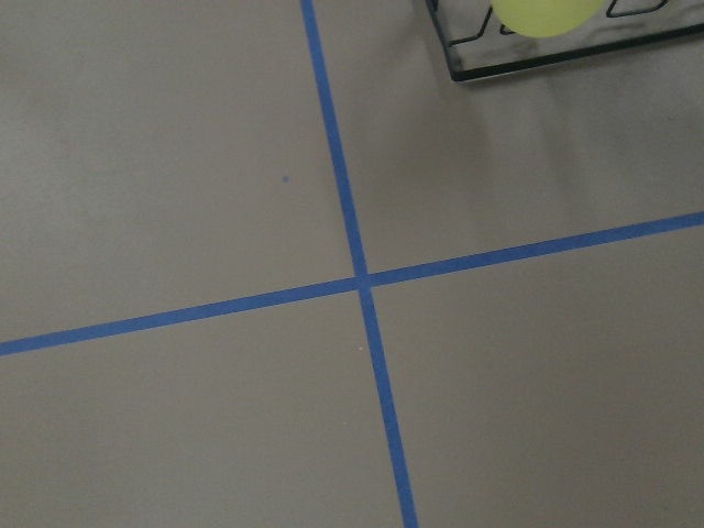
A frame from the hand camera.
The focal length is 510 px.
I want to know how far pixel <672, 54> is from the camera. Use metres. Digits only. 0.407
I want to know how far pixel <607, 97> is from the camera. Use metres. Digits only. 0.405
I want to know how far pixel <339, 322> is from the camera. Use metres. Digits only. 0.388
